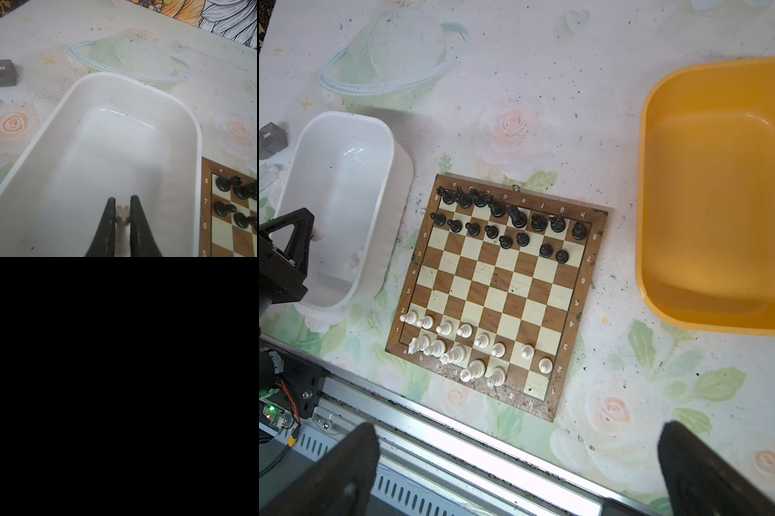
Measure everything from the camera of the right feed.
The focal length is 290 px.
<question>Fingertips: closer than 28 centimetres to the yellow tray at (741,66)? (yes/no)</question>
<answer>no</answer>
